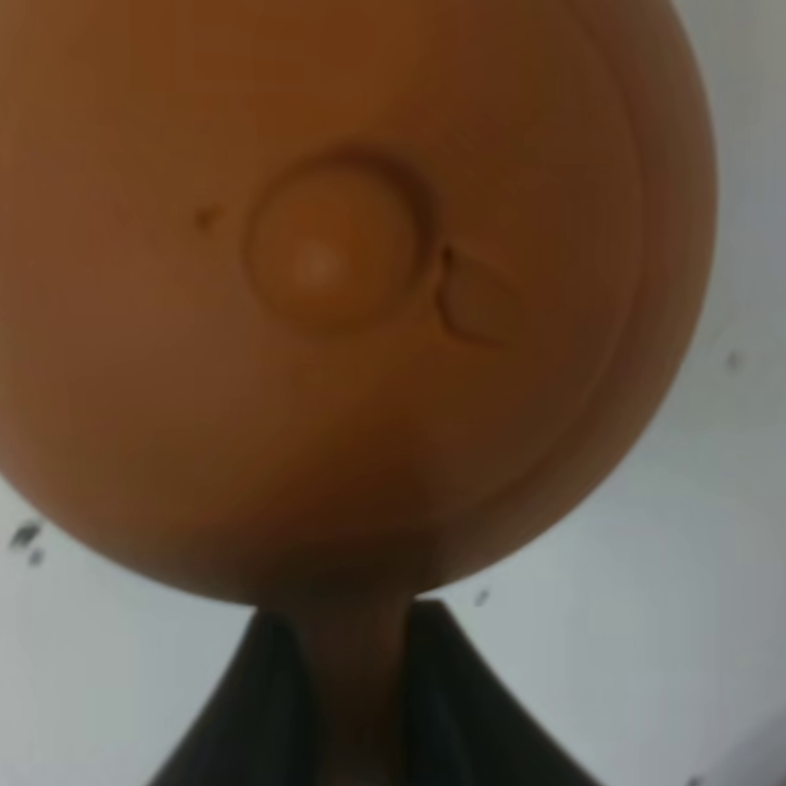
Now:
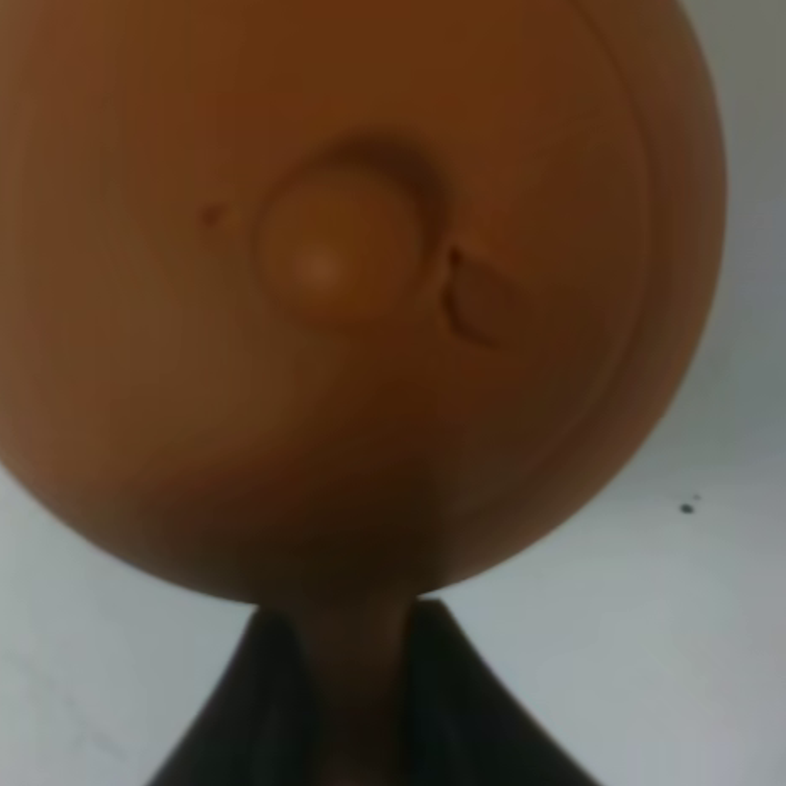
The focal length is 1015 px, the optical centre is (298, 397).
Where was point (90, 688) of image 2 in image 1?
[6, 767]
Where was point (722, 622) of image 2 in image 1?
hidden
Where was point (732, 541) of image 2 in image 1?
[498, 632]
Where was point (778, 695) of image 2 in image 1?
hidden
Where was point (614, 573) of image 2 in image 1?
hidden
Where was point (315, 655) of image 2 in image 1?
on the gripper
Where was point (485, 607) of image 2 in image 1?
hidden
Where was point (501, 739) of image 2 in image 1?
on the gripper
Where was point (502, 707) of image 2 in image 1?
on the gripper
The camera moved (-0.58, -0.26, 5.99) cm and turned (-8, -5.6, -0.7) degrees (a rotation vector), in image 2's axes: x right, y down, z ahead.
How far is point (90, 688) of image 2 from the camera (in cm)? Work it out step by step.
In image 1: (6, 767)
Lens distortion: small
Corrected for the turn = (6, 767) rotated by (8, 5.6, 0.7) degrees = (117, 604)
Shift in y = 604 − 688 = -84 px
Pixels from centre = 604 − 397 = 207 px
Depth = (focal length × move down − pixels from centre × move ahead) / shift = (1015 × (-0.26) − 207 × 5.99) / (-84) = (-263.9 − 1239.93) / (-84) = -1503.83 / (-84) = 17.9 cm
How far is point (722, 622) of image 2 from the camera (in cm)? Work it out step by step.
In image 1: hidden, so can't triangulate
Depth ≈ 18.1 cm
